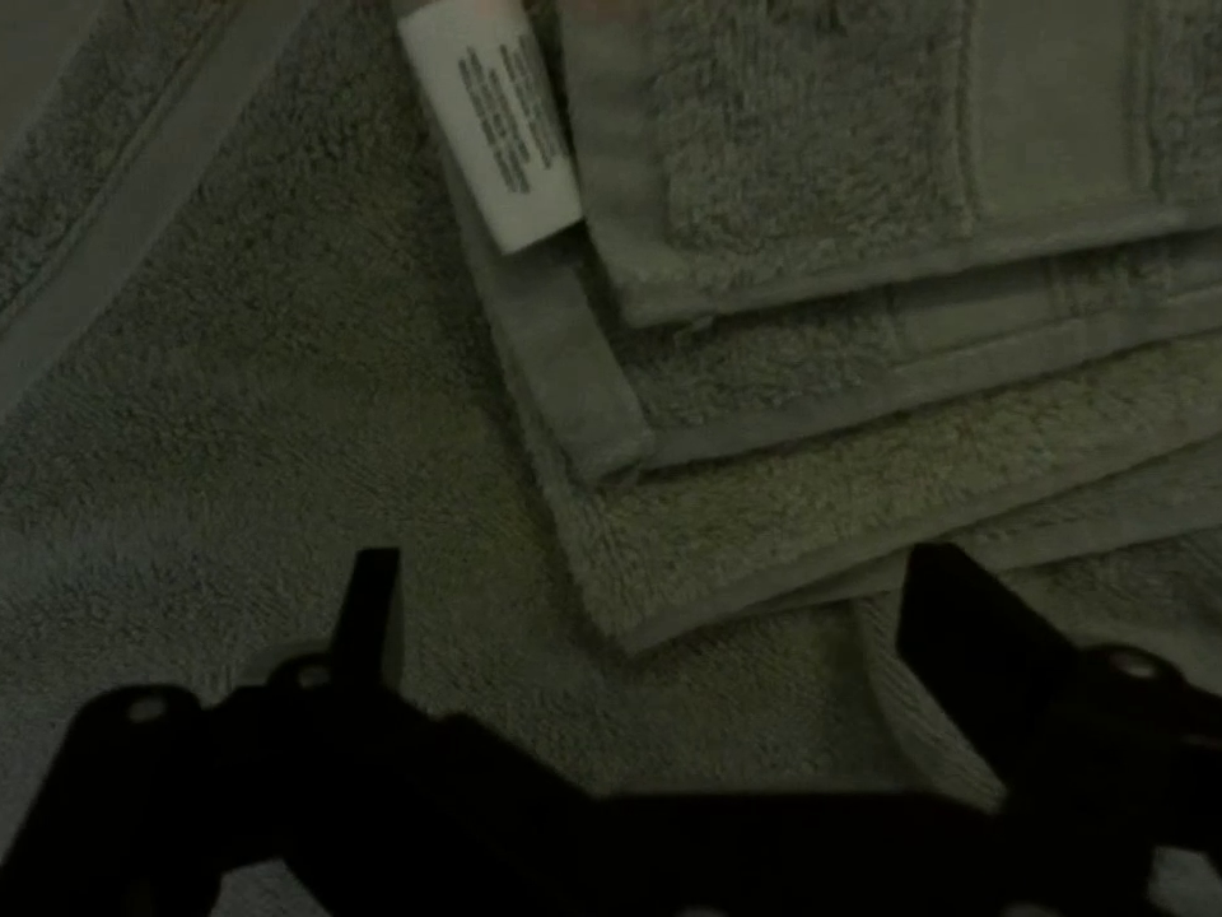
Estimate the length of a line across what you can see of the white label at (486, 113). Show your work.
Physical size: about 2.1 cm
Opposite edges: (442, 131), (550, 89)
Apparent size = sqrt((550 - 442)^2 + (131 - 89)^2) = 116 px
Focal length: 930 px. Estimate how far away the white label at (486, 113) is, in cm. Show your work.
Depth = focal length * physical size / apparent size = 930 * 2.1 / 116 = 16.8 cm
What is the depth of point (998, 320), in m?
0.186
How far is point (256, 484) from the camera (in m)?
0.203
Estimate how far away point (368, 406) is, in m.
0.201
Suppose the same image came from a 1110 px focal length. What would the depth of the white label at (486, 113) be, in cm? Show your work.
Depth = focal length * physical size / apparent size = 1110 * 2.1 / 116 = 20.1 cm
